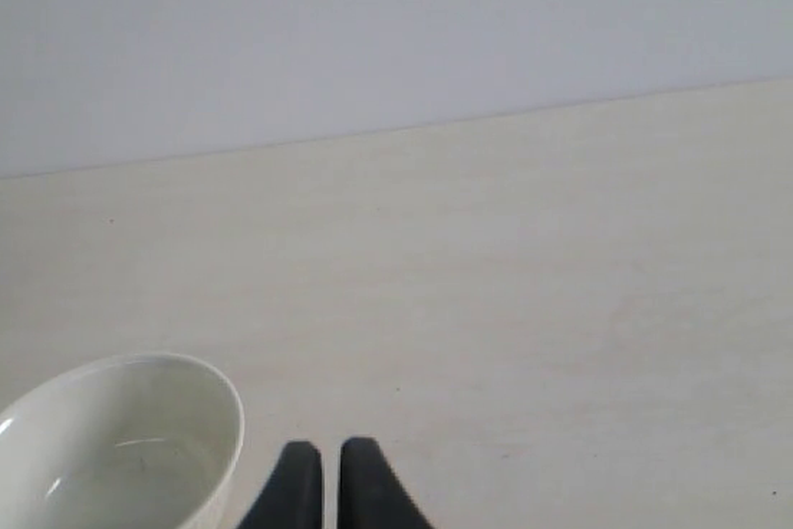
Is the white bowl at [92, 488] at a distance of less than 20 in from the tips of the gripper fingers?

yep

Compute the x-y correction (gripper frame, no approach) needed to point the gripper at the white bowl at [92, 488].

4.5 in left / 5.3 in down

